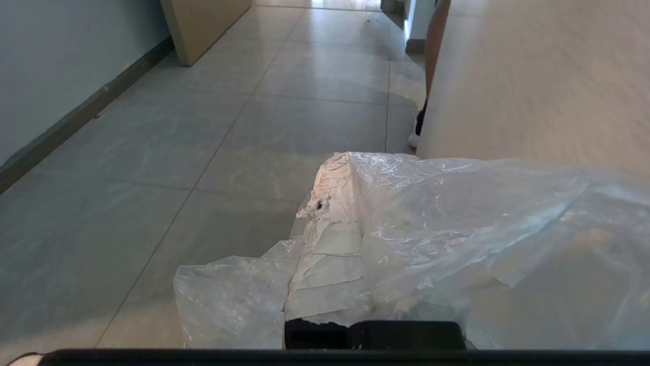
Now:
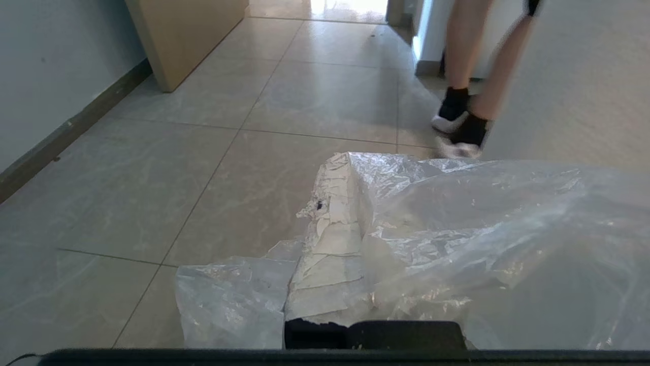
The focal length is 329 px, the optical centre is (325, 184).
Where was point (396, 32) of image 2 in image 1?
[389, 18]
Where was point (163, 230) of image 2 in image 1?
[192, 166]
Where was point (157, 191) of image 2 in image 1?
[184, 139]
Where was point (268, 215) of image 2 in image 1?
[279, 155]
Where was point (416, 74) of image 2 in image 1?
[406, 51]
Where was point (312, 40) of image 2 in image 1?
[313, 24]
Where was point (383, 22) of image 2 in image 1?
[378, 10]
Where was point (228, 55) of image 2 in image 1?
[238, 36]
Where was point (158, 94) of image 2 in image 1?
[179, 68]
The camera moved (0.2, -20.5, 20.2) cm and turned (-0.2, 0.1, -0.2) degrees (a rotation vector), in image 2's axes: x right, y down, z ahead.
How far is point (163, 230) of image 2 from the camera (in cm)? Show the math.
Match in image 1: (192, 166)
Lens distortion: small
Corrected for the turn = (192, 166) rotated by (0.2, -0.1, 0.2) degrees = (191, 164)
Parallax in y = 164 - 230 = -66 px
Pixels from centre = 164 - 184 = -20 px
Depth = (focal length * move down - pixels from centre * move ahead) / parallax = (329 * (-20.5) - (-20) * 20.2) / (-66) = (-6744.5 - (-404)) / (-66) = -6340.5 / (-66) = 96.1 cm
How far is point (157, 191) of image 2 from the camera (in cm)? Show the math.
Match in image 1: (184, 139)
Lens distortion: small
Corrected for the turn = (184, 139) rotated by (0.2, -0.1, 0.2) degrees = (183, 137)
Parallax in y = 137 - 191 = -54 px
Pixels from centre = 137 - 184 = -47 px
Depth = (focal length * move down - pixels from centre * move ahead) / parallax = (329 * (-20.5) - (-47) * 20.2) / (-54) = (-6744.5 - (-949.4)) / (-54) = -5795.1 / (-54) = 107.3 cm
